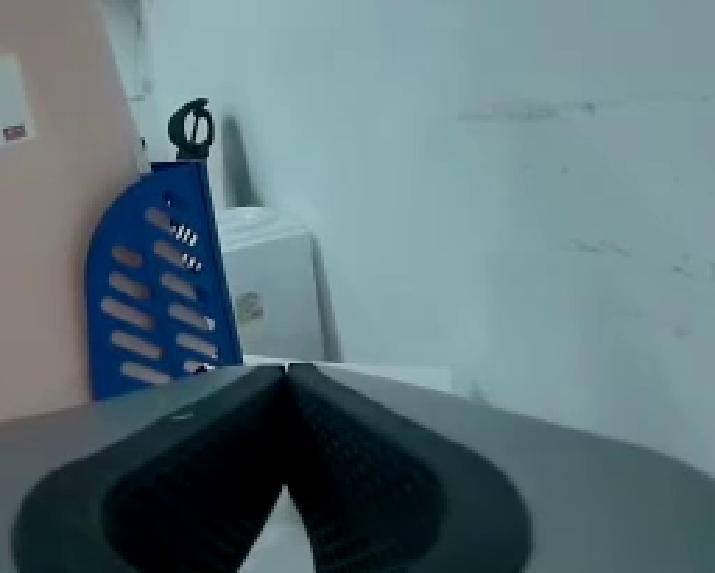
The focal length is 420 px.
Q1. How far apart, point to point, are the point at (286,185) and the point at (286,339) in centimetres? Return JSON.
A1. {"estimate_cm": 36.7}

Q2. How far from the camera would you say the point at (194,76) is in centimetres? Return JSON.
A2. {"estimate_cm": 175.0}

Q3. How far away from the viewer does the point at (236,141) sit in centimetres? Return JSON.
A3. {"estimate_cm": 132.3}

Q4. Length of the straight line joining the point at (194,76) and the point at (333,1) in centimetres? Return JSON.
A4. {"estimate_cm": 150.3}

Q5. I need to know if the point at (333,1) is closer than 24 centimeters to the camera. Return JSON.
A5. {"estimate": false}

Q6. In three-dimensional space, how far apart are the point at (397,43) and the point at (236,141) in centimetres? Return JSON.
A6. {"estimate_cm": 97.7}

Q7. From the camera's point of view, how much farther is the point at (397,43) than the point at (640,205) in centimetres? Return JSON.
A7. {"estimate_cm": 17.6}

